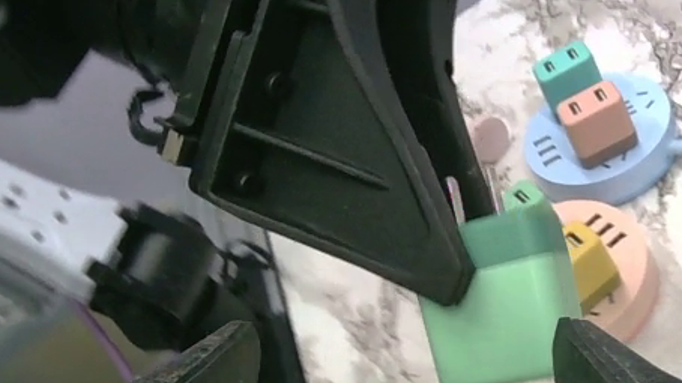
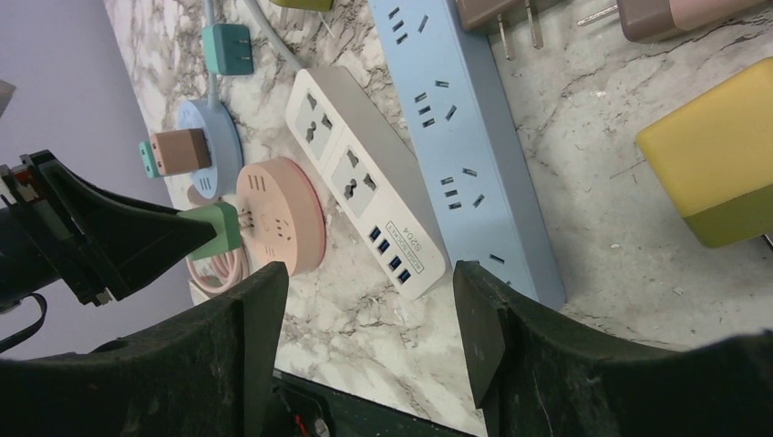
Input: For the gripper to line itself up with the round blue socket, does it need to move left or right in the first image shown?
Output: Right
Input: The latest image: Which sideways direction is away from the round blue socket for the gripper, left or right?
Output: Right
